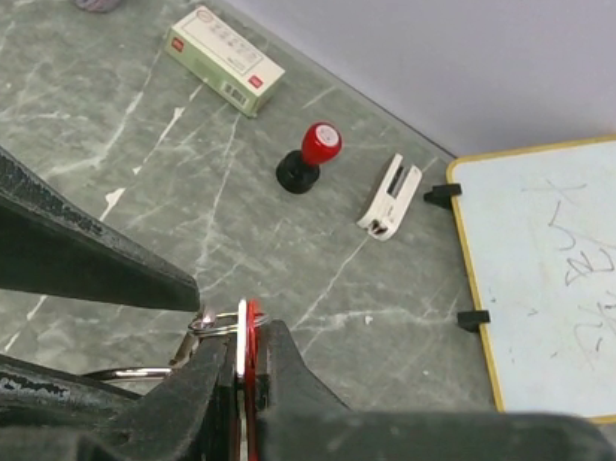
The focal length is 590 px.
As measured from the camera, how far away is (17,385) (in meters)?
0.122

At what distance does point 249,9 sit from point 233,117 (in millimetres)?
166

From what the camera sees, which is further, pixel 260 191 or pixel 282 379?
pixel 260 191

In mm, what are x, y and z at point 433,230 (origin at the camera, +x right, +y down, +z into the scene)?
(139, 1, 662)

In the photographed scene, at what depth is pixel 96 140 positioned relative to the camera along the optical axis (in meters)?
0.523

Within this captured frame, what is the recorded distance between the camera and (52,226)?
144mm

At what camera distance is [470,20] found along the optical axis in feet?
2.055

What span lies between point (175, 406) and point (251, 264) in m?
0.454

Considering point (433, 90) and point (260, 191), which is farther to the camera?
point (433, 90)

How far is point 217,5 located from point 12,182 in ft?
1.953

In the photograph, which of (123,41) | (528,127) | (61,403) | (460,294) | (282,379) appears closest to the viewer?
(282,379)

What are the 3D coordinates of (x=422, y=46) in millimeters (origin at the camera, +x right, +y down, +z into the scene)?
(127, -203, 666)

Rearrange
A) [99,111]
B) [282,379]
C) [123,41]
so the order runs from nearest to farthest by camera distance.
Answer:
[282,379], [99,111], [123,41]

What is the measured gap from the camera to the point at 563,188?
648 millimetres

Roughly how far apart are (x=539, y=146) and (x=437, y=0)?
19.6 centimetres

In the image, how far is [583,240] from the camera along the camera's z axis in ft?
2.043

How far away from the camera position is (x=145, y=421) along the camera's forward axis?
0.260ft

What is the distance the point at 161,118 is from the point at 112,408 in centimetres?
46.8

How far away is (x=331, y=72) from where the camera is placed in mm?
721

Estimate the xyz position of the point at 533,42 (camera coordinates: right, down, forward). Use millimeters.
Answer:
(230, -192, 620)

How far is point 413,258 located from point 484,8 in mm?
264

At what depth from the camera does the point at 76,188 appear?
1.620 ft

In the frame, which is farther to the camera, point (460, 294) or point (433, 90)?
point (433, 90)
